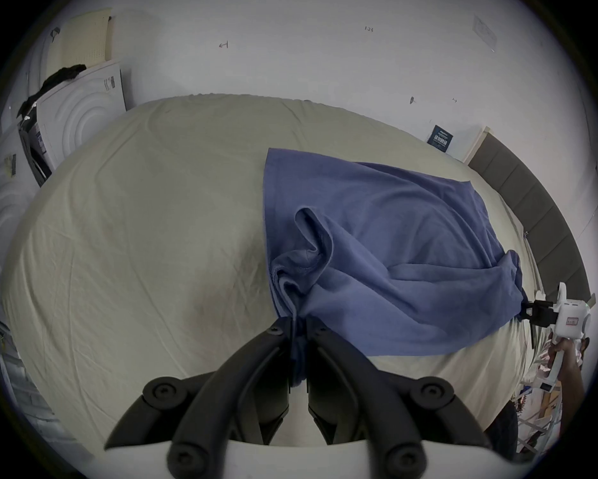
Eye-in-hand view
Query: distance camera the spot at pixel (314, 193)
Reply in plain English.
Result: Along the camera's viewing axis, the spot at pixel (314, 193) is 227mm out.
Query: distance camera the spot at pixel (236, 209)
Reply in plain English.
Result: Along the camera's viewing axis, the spot at pixel (236, 209) is 203mm out.
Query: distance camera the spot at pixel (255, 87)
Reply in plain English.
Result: Along the camera's viewing axis, the spot at pixel (255, 87) is 661mm out.
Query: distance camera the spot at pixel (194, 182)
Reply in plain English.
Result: Along the camera's viewing axis, the spot at pixel (194, 182) is 217mm out.
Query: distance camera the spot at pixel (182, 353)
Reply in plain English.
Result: Along the camera's viewing axis, the spot at pixel (182, 353) is 109mm out.
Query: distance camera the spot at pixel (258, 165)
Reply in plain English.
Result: Along the camera's viewing axis, the spot at pixel (258, 165) is 261mm out.
